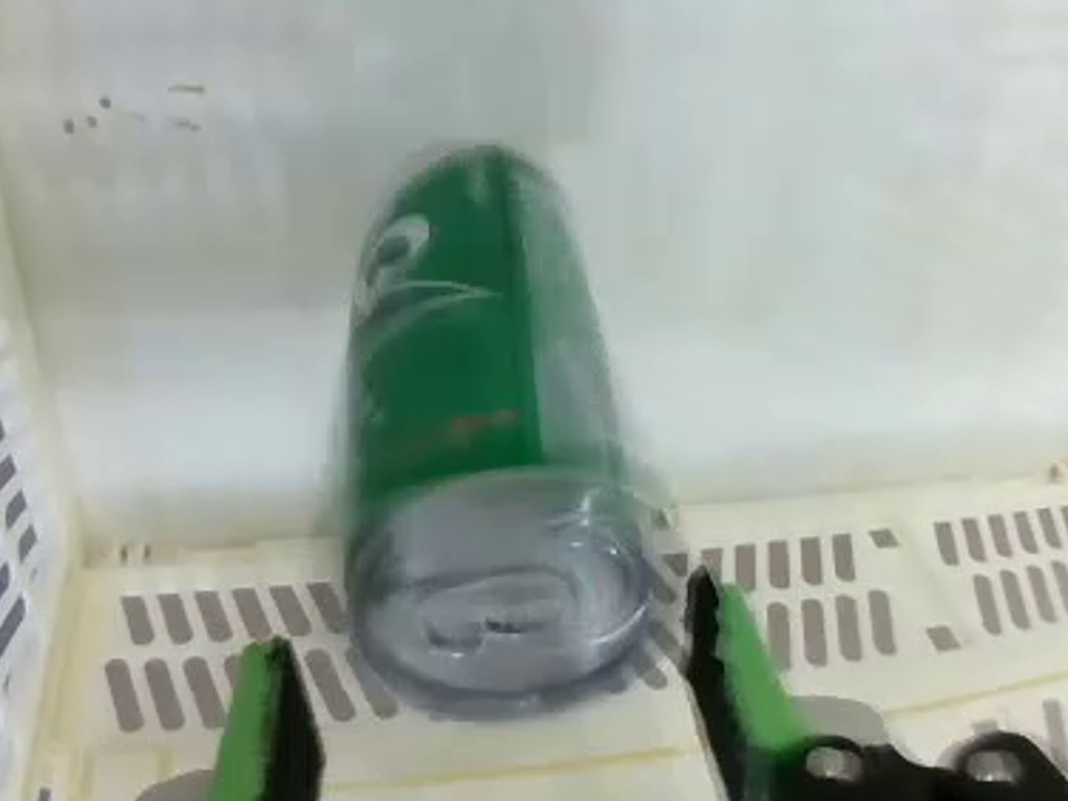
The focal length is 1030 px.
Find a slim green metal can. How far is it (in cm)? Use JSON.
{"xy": [470, 373], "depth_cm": 16.6}
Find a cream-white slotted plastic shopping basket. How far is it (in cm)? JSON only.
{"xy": [680, 61], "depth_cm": 24.2}
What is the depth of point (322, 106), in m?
0.240
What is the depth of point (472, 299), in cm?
18.4
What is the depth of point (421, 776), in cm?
24.8
